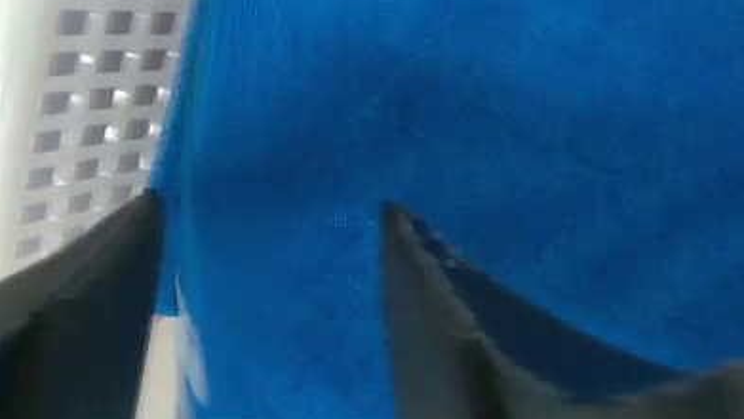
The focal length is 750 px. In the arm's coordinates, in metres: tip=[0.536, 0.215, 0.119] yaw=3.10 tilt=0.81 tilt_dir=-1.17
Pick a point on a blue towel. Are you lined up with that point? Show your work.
Blue towel: pixel (651, 126)
Going straight down, the gripper lands at: (313, 191)
Gap right in the image ≈ 0.068 m
Gap up in the image ≈ 0.019 m
Image right, in the arm's axes = (cos(yaw), sin(yaw)) = (cos(3.10), sin(3.10)) = (-0.999, 0.042)
Image up, in the arm's axes = (-sin(yaw), cos(yaw)) = (-0.042, -0.999)
Move = gap right × image right + gap up × image up = 0.068 × (-0.999, 0.042) + 0.019 × (-0.042, -0.999) = (-0.069, -0.016) m
Goal = tip + move = (0.536, 0.215) + (-0.069, -0.016) = (0.467, 0.199) m
Distance to move = √((-0.069)² + (-0.016)²) = 0.071 m
Lined up (within 0.02 m)? 0.071 ≥ 0.02, so no
